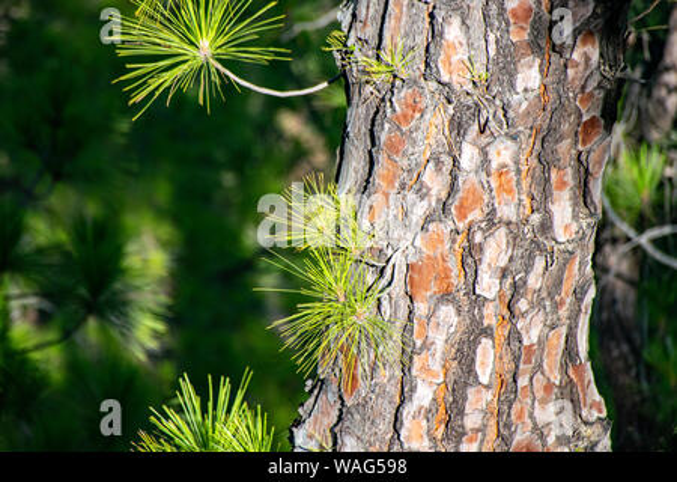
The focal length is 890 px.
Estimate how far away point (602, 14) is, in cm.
99.0
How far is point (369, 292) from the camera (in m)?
1.02
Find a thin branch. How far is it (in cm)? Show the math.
Position in the image: (271, 91)
Edges: (214, 67), (340, 77)
Size in pixels = sqrt((340 - 214)**2 + (77 - 67)**2) = 126 px
True size ~ 14.5 cm
Distance = focal length * true size / size in pixels = 890 * 14.5 / 126 = 102.4 cm
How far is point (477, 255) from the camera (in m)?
1.00
